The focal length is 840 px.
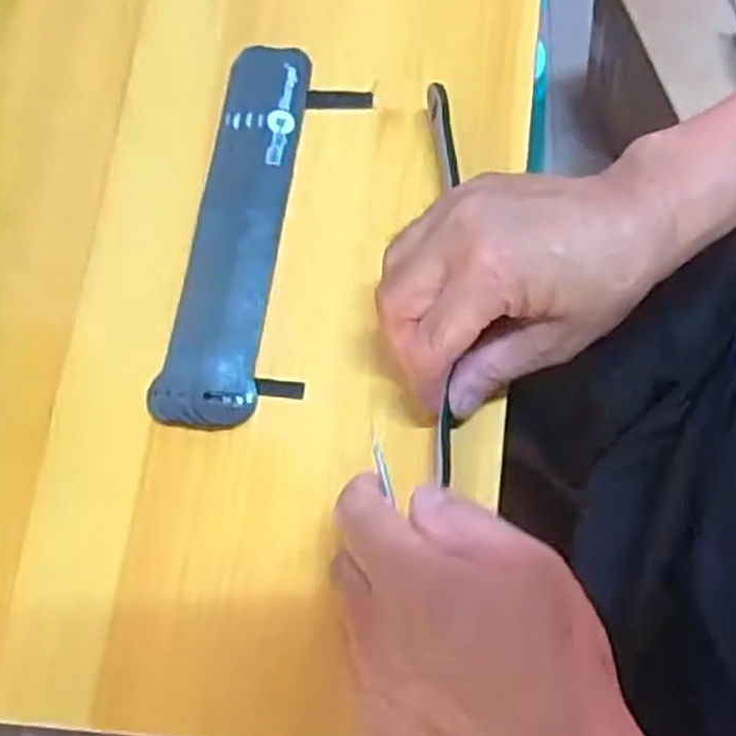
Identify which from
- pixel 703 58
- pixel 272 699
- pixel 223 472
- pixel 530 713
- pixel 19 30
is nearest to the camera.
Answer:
pixel 530 713

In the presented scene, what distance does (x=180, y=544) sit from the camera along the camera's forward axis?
398 millimetres

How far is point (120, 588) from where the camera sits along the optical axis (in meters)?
0.393

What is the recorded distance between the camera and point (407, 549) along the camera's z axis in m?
0.305

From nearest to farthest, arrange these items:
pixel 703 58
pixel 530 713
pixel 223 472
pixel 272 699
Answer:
pixel 530 713, pixel 272 699, pixel 223 472, pixel 703 58

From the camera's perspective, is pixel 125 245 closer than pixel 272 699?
No

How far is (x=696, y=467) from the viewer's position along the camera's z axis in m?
0.422

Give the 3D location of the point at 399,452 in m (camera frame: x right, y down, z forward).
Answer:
(0.017, 0.040, 0.392)

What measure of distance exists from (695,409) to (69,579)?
1.035 feet

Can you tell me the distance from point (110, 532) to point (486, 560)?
0.188 meters

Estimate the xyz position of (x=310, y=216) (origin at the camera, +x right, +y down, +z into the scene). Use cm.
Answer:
(-2.5, -7.4, 42.4)

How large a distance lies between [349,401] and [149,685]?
14.8 centimetres

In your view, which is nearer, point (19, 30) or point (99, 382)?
point (99, 382)

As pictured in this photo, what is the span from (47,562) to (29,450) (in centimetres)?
6.0

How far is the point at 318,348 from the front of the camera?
0.414 m

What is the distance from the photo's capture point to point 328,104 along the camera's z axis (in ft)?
1.479

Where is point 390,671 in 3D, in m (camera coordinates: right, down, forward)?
(0.009, 0.105, 0.289)

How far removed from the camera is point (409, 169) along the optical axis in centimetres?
42.8

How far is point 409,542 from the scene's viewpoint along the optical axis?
30.7 centimetres

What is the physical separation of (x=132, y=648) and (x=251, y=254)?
18.9 centimetres

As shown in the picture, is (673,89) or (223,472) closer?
(223,472)

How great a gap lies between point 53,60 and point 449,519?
0.374m

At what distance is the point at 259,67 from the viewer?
0.455 metres
